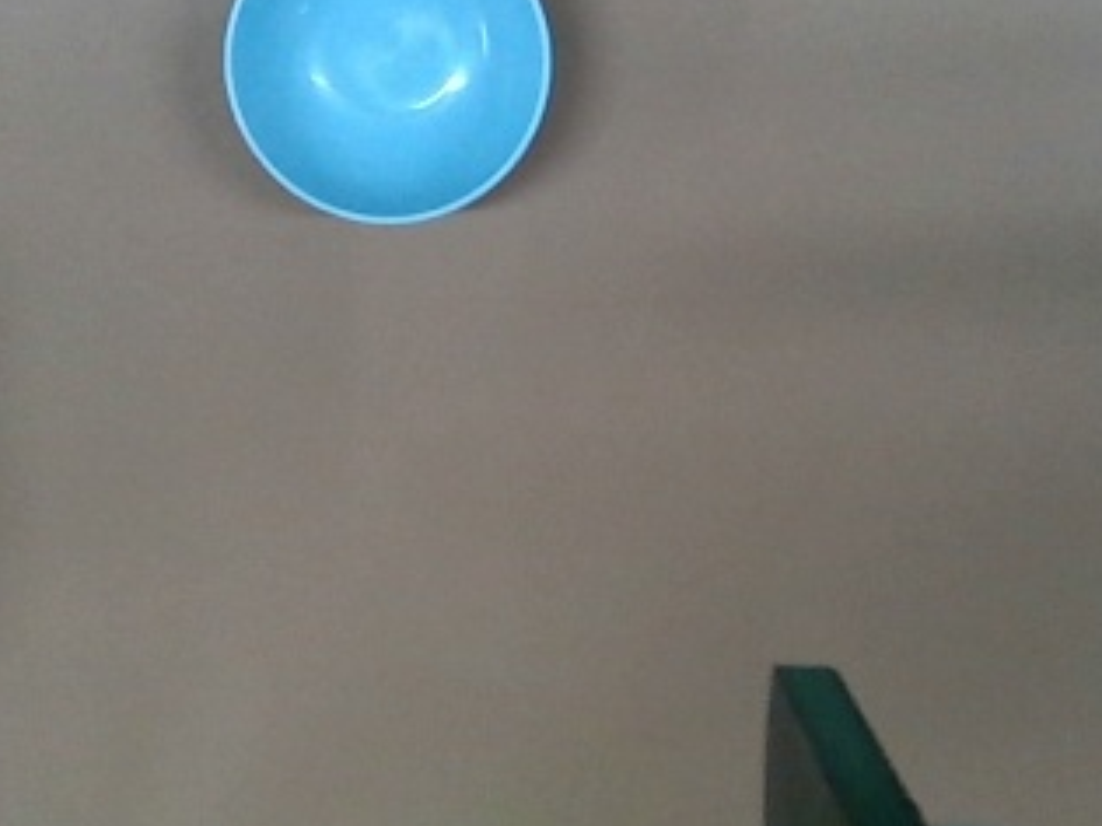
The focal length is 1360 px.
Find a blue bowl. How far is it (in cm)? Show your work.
Position in the image: (386, 33)
Edge pixels: (225, 61), (551, 61)
Span in pixels = 551 - 225 = 326 px
Physical span ≈ 13.6 cm
Distance = focal length * physical span / span in pixels = 1360 * 13.6 / 326 = 56.7 cm
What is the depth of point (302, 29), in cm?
59.2
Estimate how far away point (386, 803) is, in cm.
70.7
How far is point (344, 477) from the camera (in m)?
0.67
